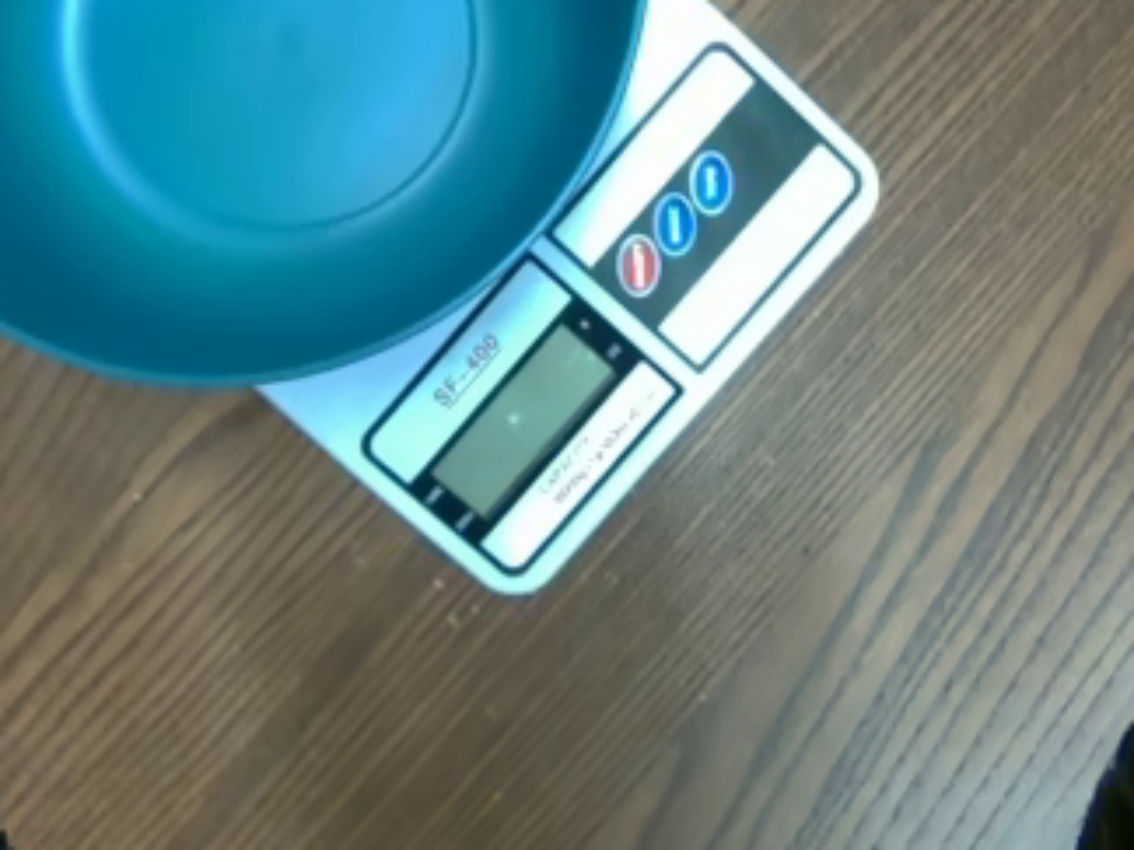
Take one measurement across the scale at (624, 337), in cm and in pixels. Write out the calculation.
True span ≈ 15.3 cm
Edge pixels: (389, 505), (784, 75)
Span in the image = √((784 - 389)² + (505 - 75)²) = 584 px
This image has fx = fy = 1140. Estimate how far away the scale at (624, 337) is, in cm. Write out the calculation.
Distance = focal length × true span / span in the image = 1140 × 15.3 / 584 = 29.9 cm
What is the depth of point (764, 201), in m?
0.298
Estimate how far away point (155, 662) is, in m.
0.318
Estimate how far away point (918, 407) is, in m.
0.316
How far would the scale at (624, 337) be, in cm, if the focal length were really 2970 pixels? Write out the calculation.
Distance = focal length × true span / span in the image = 2970 × 15.3 / 584 = 77.8 cm
